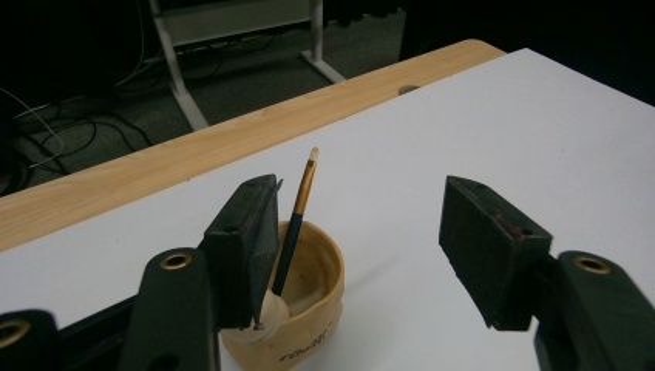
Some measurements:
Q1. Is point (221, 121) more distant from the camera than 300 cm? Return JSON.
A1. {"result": false}

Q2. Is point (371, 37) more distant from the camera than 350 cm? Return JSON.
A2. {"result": false}

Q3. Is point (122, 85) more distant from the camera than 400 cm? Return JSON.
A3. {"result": false}

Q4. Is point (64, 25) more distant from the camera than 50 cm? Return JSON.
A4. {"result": true}

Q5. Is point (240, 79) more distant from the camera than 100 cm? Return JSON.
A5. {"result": true}

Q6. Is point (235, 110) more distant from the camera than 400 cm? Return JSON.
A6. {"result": false}

